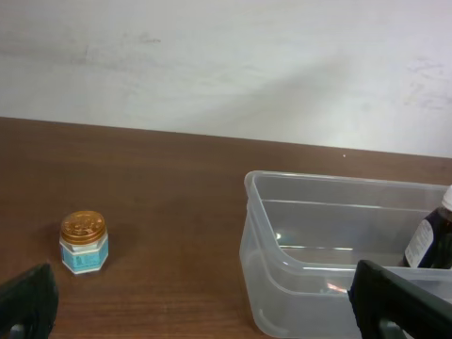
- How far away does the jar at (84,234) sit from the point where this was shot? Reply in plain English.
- In camera coordinates, the jar at (84,234) has a depth of 276 millimetres.
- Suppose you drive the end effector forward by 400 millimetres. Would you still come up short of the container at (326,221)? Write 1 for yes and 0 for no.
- 0
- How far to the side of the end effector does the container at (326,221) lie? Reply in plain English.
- The sideways correction needed to align the end effector with the container at (326,221) is 137 millimetres right.
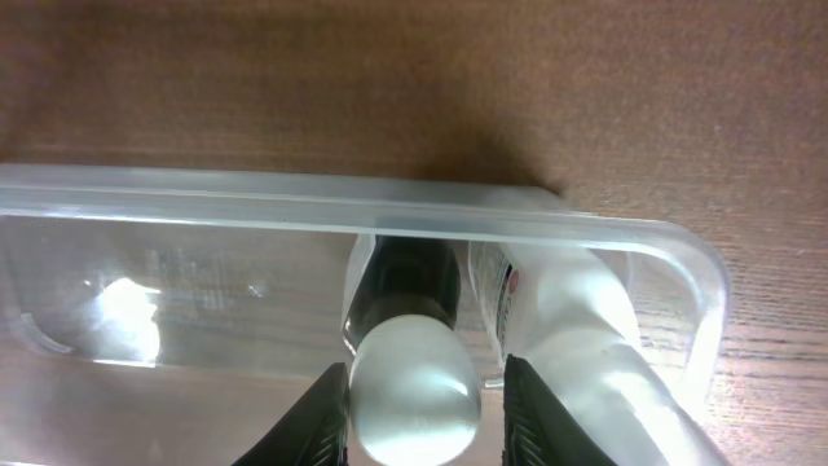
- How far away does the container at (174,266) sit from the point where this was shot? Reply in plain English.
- In camera coordinates, the container has a depth of 221 millimetres.
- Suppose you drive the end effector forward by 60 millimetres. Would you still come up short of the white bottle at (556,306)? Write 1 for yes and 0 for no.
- 0
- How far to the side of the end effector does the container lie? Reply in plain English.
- The sideways correction needed to align the end effector with the container is 126 millimetres left.
